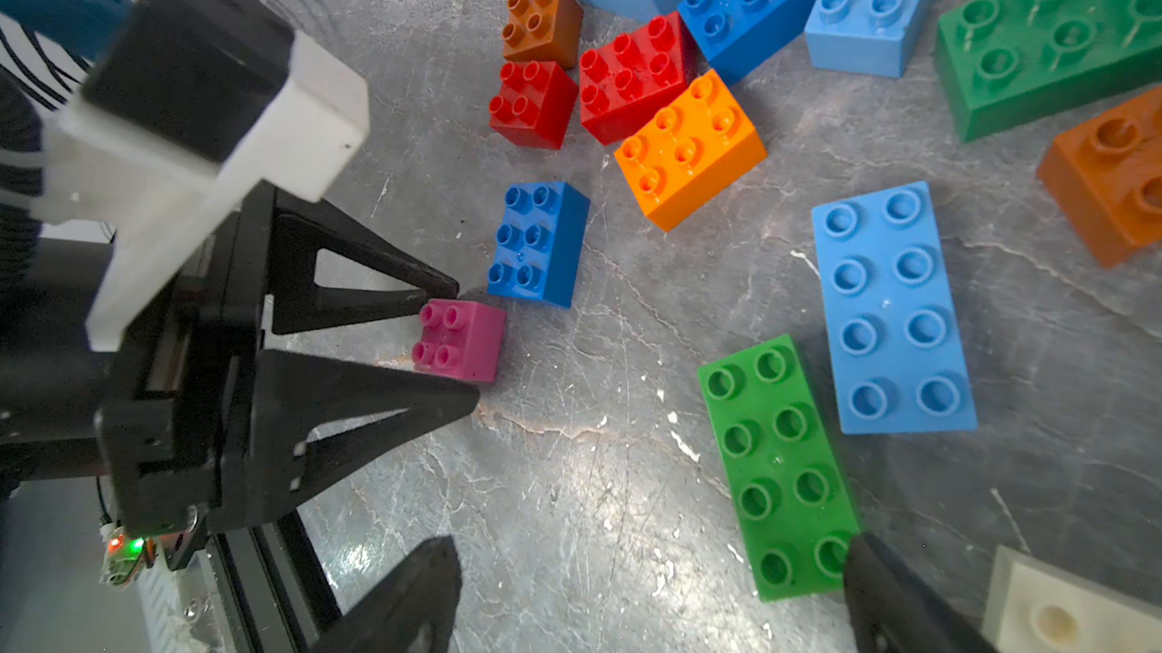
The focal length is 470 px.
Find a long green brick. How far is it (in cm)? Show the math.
Position in the image: (778, 468)
Endpoints: (729, 486), (834, 456)
Span in pixels = √((834 - 729)² + (486 - 456)²) = 109 px
Actual span ≈ 3.1 cm
Depth = focal length · actual span / span in pixels = 470 · 3.1 / 109 = 13.4 cm
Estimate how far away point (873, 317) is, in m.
0.130
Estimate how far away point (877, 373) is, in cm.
12.7
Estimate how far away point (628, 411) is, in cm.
18.1
